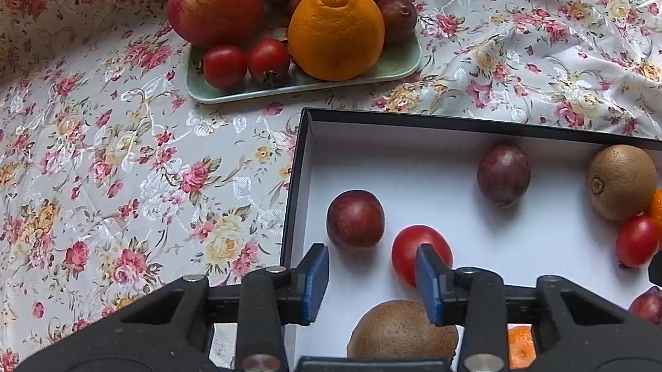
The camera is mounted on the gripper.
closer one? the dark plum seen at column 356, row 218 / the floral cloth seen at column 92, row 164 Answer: The dark plum.
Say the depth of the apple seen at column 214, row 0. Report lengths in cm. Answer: 23.1 centimeters.
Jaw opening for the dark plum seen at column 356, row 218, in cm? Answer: 3.2 centimeters.
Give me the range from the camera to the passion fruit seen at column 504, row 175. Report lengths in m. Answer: 0.219 meters.
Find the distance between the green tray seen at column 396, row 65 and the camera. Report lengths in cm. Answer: 28.6 centimeters.
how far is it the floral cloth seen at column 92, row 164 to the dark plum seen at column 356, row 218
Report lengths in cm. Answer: 21.9 centimeters.
